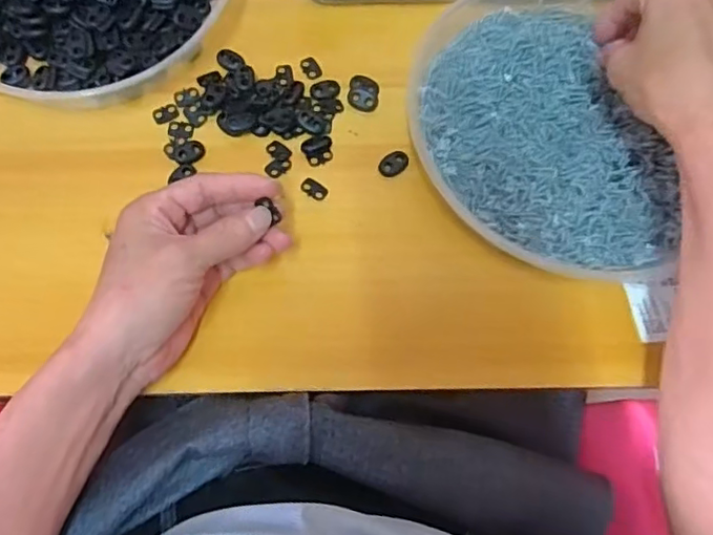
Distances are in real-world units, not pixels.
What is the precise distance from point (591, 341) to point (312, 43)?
28.4 cm

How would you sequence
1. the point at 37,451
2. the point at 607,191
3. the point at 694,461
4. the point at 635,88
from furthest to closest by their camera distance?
1. the point at 607,191
2. the point at 635,88
3. the point at 694,461
4. the point at 37,451

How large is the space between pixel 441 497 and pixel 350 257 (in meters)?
0.154

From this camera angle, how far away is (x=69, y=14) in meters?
0.420

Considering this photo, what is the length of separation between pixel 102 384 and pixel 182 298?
0.062m

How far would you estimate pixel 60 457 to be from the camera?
306 mm

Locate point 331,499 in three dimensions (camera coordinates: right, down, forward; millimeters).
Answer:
(-16, 131, 351)

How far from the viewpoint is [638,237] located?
43.0cm

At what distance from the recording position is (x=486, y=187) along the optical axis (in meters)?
0.426

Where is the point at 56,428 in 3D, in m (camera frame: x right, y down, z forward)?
(-0.157, 0.084, 0.301)

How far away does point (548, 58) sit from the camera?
463mm

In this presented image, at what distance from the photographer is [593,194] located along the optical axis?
43.4cm

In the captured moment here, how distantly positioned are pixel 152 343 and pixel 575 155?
12.09 inches

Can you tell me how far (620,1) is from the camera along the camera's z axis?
43.2cm

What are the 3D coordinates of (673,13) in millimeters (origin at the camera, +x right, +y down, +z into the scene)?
(174, -144, 376)

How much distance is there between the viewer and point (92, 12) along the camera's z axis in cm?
42.1

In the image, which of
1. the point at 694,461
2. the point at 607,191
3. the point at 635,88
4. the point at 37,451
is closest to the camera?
the point at 37,451

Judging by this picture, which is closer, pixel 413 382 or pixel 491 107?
pixel 413 382

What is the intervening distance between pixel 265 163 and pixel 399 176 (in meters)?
0.094

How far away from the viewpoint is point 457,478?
1.209 ft

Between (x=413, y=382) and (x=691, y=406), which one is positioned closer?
(x=691, y=406)

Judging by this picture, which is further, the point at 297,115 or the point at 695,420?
the point at 297,115
